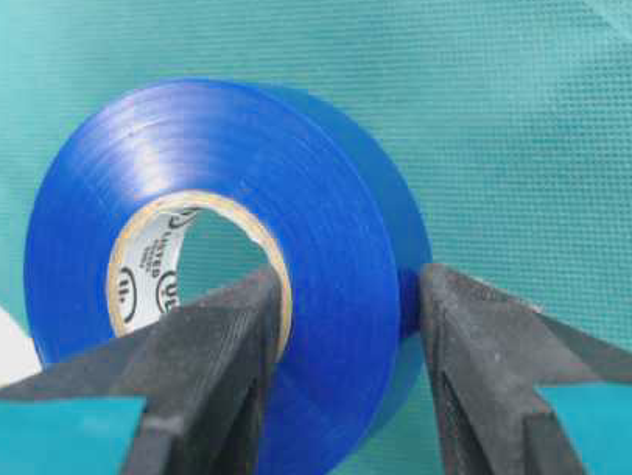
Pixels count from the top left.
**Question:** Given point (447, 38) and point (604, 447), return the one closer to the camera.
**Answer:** point (604, 447)

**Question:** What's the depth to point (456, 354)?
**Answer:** 0.124 meters

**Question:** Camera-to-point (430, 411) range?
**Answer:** 0.227 meters

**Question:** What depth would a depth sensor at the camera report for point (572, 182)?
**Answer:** 0.207 meters

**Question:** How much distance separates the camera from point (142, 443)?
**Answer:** 0.088 meters

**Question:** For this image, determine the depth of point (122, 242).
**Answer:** 0.161 meters

